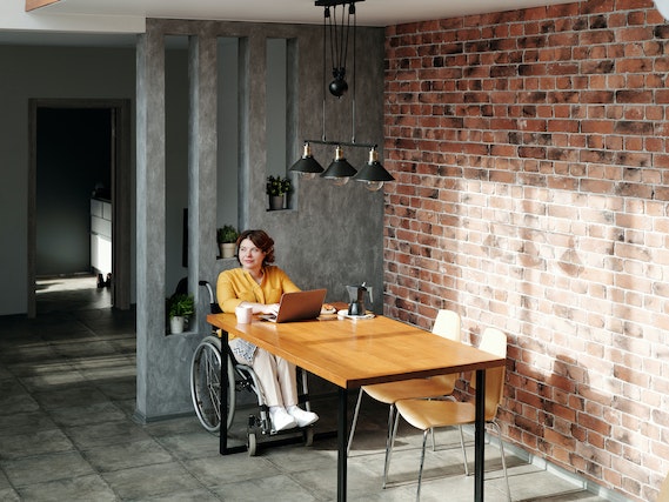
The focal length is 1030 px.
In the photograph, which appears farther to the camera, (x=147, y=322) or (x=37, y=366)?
(x=37, y=366)

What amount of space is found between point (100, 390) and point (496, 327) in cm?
289

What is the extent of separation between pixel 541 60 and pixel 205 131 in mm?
2115

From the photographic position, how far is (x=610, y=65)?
4940 mm

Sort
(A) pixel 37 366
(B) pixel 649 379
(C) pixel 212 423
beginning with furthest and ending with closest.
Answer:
(A) pixel 37 366 > (C) pixel 212 423 > (B) pixel 649 379

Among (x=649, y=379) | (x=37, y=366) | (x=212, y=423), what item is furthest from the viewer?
(x=37, y=366)

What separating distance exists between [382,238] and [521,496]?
234cm

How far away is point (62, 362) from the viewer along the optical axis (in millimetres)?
7954

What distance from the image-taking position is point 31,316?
9728 millimetres

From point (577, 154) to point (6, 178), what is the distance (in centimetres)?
625

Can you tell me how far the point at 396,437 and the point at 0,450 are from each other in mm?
2290

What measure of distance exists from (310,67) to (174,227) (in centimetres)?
405

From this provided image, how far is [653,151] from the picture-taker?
471 cm

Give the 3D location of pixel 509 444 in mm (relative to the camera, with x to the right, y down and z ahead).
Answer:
(1001, 1108, 5884)

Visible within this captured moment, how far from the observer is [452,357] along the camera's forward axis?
16.0ft

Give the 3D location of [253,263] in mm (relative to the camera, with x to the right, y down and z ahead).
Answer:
(-475, 76, 6029)

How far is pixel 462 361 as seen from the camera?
4.82 meters

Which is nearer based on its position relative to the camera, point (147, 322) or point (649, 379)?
point (649, 379)

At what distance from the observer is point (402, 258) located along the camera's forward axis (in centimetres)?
682

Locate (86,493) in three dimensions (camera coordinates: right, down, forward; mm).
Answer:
(-1251, 1222, 5185)

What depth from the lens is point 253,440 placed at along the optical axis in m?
5.76

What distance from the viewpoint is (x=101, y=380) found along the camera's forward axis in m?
7.43

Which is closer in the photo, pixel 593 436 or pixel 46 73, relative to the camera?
pixel 593 436
